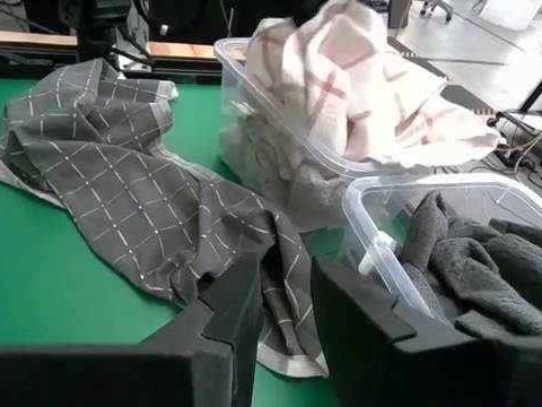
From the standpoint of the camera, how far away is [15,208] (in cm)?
36.3

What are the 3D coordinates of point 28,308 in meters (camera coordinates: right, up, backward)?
(-0.204, -0.088, -0.294)

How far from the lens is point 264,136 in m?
0.39

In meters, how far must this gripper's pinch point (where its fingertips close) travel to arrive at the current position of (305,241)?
0.30

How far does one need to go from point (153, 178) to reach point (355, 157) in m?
0.22

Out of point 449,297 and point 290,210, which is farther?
point 290,210

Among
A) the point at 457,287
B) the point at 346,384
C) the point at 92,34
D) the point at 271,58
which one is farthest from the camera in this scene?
the point at 92,34

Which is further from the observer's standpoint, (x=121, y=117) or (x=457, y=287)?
(x=121, y=117)

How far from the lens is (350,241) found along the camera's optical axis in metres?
0.29

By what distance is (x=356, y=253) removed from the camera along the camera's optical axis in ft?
0.92

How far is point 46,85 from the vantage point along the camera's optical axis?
0.42m

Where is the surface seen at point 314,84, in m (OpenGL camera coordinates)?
(0.036, 0.100, -0.311)

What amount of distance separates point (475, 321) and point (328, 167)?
0.523ft

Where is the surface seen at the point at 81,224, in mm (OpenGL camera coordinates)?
(-194, -21, -364)

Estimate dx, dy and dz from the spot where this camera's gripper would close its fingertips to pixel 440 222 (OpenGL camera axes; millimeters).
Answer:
(123, 5, -172)

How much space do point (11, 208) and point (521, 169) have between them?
10.051 feet

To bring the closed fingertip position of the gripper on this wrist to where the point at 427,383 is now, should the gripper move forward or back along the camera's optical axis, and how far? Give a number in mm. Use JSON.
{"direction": "back", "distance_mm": 56}

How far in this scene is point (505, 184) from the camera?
0.33m

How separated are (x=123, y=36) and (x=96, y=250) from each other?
44.6 centimetres

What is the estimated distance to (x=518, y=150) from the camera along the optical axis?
2.65 m

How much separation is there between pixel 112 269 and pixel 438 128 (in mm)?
332

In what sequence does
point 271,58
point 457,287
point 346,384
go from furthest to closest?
point 271,58 > point 457,287 > point 346,384

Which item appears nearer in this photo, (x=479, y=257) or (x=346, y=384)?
(x=346, y=384)

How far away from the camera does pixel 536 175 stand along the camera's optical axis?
262.6cm

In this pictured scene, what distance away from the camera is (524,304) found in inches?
8.80

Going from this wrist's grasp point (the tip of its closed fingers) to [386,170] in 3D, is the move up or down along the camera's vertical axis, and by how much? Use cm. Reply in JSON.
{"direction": "up", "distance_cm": 4.6}

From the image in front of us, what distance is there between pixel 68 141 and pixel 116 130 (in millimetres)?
55
